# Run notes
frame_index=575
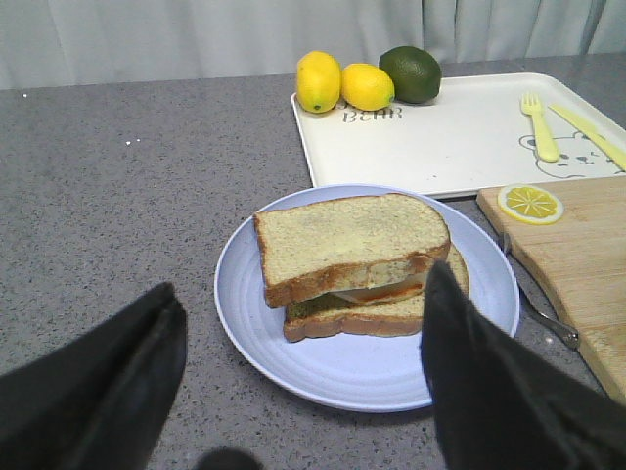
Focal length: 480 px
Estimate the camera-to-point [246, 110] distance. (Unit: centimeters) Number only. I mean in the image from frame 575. 64.6
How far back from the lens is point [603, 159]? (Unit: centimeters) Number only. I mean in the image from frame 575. 53.8
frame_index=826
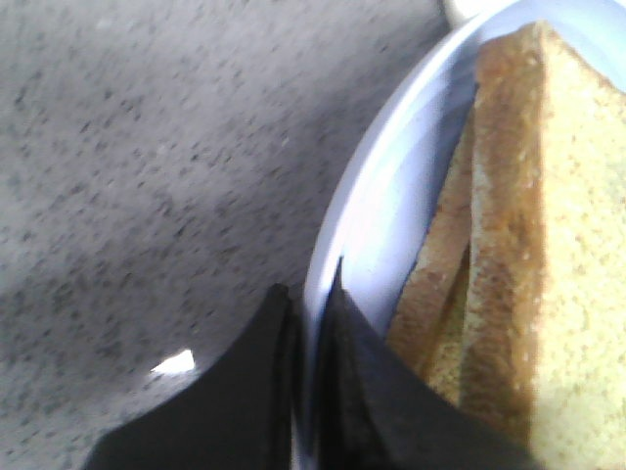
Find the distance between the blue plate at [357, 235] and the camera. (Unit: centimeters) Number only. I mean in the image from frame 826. 14.4
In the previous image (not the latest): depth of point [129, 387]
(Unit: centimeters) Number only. 8.3
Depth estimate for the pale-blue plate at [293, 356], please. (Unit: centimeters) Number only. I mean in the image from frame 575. 33.5
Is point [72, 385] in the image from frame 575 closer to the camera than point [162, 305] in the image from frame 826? Yes.
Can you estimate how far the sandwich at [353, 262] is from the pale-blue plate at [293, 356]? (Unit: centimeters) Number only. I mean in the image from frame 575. 8.0
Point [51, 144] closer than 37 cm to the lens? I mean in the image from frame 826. Yes.
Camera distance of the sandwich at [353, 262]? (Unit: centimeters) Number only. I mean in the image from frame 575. 31.8
